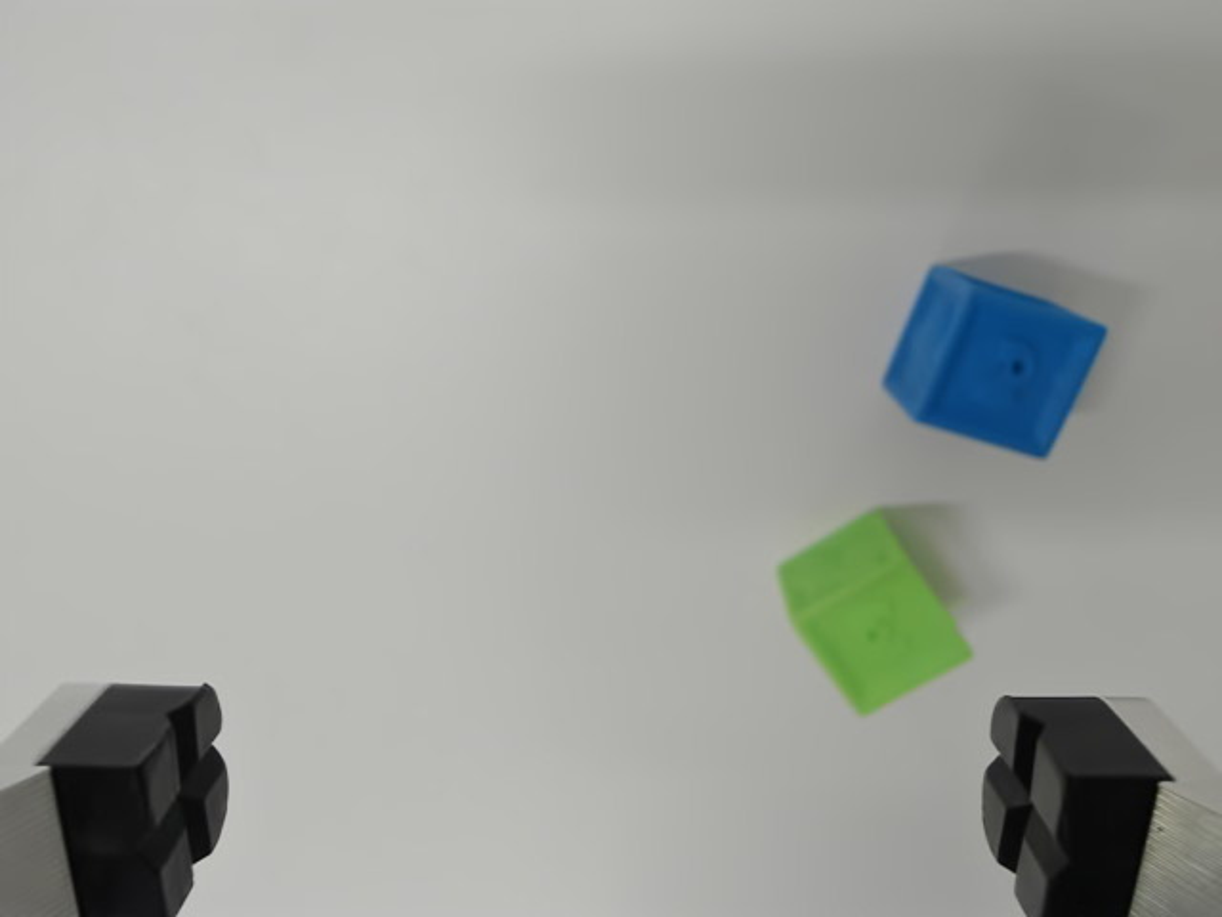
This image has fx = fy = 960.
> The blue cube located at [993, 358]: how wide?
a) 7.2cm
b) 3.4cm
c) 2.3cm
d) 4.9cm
a
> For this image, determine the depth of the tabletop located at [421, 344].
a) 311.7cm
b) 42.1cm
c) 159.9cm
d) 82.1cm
b
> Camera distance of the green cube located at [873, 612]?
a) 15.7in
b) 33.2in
a
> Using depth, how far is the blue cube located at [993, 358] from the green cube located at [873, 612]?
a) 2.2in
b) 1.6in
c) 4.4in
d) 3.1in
c
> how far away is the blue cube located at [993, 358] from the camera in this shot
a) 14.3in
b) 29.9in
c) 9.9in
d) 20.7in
a
